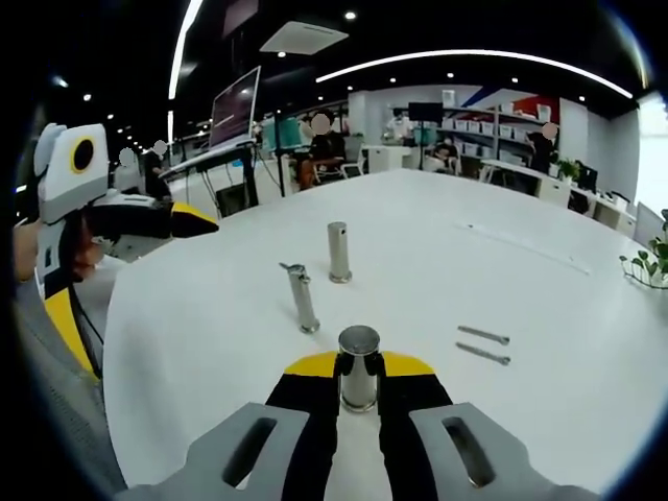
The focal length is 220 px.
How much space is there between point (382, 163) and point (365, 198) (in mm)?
3194

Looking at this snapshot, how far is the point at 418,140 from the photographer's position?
3666mm

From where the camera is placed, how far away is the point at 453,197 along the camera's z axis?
54.7 centimetres

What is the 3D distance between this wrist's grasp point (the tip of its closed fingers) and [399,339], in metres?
0.060

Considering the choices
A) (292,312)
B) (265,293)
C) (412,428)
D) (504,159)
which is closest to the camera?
(412,428)

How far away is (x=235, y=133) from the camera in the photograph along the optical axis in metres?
0.542

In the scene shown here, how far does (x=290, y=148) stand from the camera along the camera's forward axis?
65.00 inches

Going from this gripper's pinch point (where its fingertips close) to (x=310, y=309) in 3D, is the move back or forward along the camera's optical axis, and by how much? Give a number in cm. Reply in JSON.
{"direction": "forward", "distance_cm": 4.7}

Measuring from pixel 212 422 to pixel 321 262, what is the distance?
22.2 cm

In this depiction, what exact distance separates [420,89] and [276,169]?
4.908m

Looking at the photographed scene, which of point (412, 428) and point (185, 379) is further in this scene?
point (185, 379)

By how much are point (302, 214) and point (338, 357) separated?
0.391 meters

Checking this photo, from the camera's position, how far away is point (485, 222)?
15.21 inches

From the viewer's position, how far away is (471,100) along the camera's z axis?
374.4cm

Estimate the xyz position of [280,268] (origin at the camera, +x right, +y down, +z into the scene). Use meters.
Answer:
(-0.086, 0.018, 0.274)

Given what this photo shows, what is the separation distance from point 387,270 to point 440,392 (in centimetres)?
20.1

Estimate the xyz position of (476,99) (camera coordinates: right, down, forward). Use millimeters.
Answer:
(3075, -3715, 3647)

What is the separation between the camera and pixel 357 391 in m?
0.114

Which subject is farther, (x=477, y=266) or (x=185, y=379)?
(x=477, y=266)

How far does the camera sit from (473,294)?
210mm

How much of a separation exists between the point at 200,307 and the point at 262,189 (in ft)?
6.264

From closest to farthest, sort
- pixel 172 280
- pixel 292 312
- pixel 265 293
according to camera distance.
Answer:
pixel 292 312 → pixel 265 293 → pixel 172 280

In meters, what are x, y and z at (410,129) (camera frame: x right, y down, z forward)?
(1.317, -2.619, 3.986)

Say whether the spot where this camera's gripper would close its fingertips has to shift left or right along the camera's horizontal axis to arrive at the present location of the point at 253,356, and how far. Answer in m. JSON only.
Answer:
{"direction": "left", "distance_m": 0.082}

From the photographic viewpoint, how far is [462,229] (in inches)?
14.22

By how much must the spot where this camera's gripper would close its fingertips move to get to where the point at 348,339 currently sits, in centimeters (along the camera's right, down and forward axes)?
(-0.4, -1.9, -1.8)
